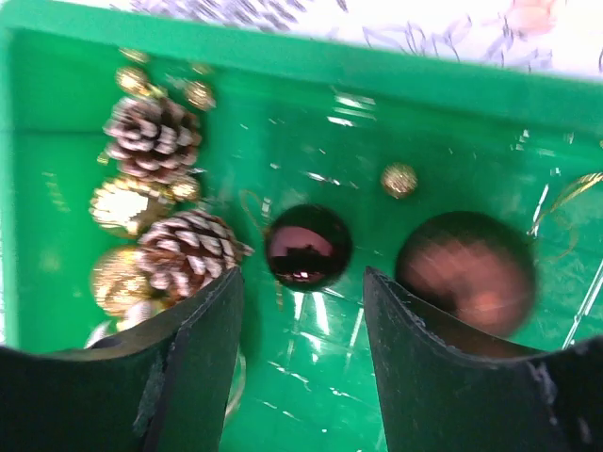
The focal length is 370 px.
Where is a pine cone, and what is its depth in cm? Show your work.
Pixel: (155, 136)
Edges: (115, 139), (199, 141)
Size in pixels = √((199 - 115)² + (141 - 139)²) = 84 px
Real size ≈ 3.5 cm
Depth = focal length × real size / size in pixels = 370 × 3.5 / 84 = 15.4 cm
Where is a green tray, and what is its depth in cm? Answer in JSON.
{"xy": [308, 122], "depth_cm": 16.0}
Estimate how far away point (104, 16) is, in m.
0.119
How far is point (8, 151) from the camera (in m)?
0.150
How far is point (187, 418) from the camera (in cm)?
8.1
